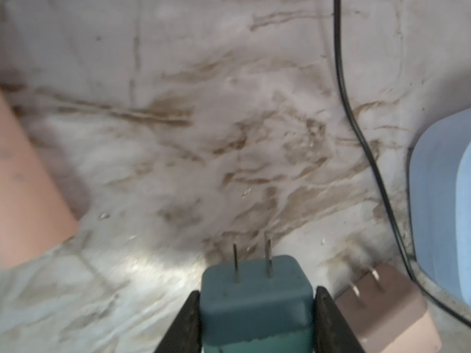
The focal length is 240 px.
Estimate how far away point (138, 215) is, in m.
0.108
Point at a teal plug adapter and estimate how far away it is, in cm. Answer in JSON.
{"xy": [257, 298], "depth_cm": 8.2}
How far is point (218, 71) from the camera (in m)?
0.104
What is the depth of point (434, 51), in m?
0.125
